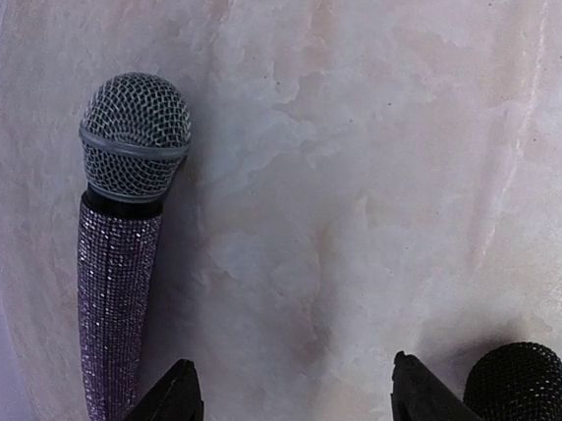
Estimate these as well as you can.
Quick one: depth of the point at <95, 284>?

Approx. 146 mm

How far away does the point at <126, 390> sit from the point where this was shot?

Approx. 178 mm

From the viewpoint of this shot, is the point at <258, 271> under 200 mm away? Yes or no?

Yes

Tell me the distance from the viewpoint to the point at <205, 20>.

Approx. 148 mm

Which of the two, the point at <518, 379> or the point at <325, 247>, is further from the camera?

The point at <325, 247>

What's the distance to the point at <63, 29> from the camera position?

Approx. 190 mm

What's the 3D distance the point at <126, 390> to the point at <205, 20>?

Approx. 211 mm

